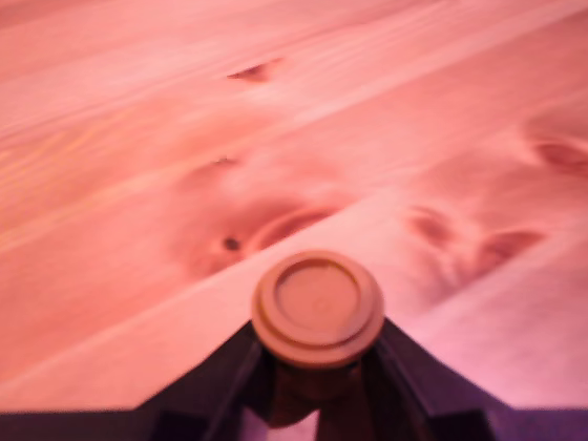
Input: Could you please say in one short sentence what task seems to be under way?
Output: The gripper seems to be picking up or placing a small round object on a wooden surface.
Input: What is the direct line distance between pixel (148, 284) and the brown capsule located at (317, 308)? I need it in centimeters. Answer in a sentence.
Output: distance from pixel (148, 284) to the brown capsule located at (317, 308) is roughly 6.9 cm
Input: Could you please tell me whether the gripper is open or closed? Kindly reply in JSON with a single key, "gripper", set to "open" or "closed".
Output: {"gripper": "closed"}
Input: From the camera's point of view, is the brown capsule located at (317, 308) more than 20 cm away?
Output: nope
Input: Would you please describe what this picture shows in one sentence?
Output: A small, round, orange-brown object with a raised rim sits between dark gripper fingers at the bottom of the view, against a knotty wooden surface under pinkish light.
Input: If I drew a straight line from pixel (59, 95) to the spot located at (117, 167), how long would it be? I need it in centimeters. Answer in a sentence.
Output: A string stretched from pixel (59, 95) to the spot located at (117, 167) would measure 5.6 cm.
